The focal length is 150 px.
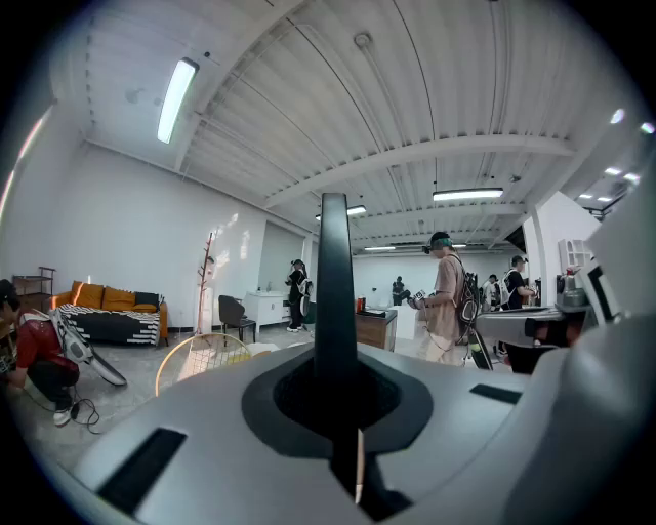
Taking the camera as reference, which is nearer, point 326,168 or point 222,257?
point 326,168

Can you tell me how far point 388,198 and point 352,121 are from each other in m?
1.844

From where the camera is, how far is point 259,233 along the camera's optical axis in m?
3.434

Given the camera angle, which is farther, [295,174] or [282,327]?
[282,327]

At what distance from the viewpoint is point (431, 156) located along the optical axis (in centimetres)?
149.4

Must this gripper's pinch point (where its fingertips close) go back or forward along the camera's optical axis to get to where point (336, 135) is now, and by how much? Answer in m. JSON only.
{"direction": "forward", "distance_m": 1.516}

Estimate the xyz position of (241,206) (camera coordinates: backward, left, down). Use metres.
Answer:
(-3.028, 1.954, -1.245)

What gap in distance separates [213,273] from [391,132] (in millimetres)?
3589

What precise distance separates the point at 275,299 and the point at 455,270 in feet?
10.382

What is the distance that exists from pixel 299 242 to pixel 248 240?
1.717 m

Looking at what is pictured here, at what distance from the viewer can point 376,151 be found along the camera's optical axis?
5.935ft

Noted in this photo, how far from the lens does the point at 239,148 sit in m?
1.765

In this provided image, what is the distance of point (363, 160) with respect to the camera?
195.7cm

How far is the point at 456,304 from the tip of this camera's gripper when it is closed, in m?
1.507

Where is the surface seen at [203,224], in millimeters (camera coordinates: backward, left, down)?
(-2379, 2371, -732)

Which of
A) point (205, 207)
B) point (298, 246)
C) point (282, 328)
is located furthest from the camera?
point (298, 246)

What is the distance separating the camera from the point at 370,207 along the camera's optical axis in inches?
134.82

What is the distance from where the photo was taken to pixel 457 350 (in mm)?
2053

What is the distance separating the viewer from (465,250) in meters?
4.127

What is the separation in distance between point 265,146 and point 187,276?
248.5 cm

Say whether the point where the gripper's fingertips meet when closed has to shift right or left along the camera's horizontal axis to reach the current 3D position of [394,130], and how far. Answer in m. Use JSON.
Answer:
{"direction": "right", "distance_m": 0.749}

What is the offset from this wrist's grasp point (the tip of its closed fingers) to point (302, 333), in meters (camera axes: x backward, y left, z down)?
(-2.962, 0.583, 1.441)

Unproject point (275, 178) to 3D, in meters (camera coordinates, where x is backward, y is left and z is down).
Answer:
(-2.571, 1.016, -1.559)

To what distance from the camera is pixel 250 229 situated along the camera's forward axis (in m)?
3.233

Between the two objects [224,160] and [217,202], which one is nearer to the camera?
[224,160]

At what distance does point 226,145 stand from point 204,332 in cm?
300.4

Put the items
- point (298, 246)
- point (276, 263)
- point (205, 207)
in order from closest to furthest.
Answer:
1. point (205, 207)
2. point (276, 263)
3. point (298, 246)
